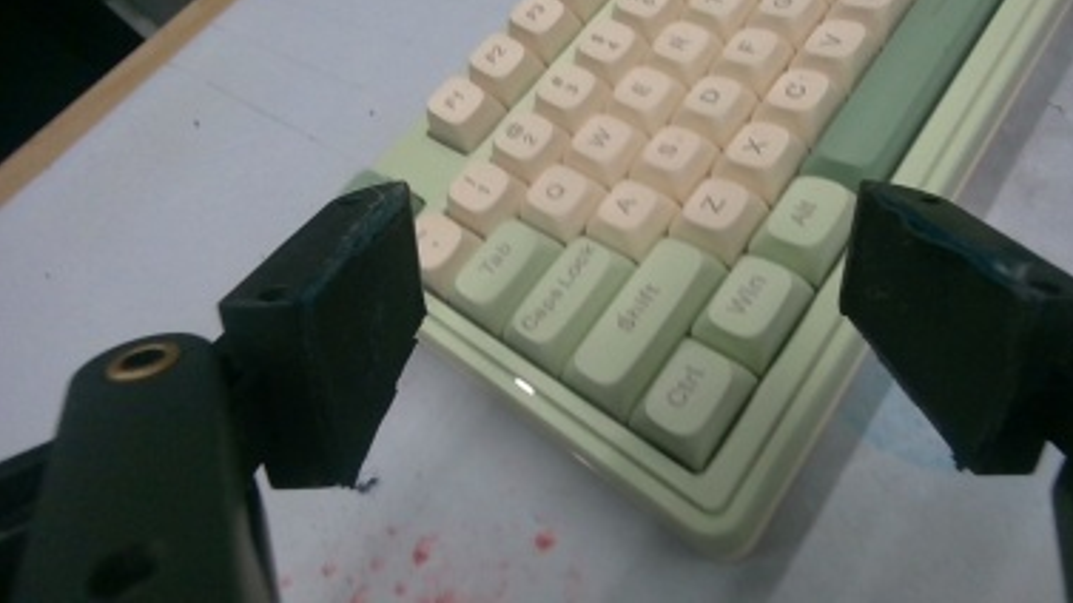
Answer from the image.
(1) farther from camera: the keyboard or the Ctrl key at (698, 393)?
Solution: The keyboard.
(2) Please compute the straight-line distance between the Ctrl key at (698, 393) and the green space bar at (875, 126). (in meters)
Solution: 0.07 meters.
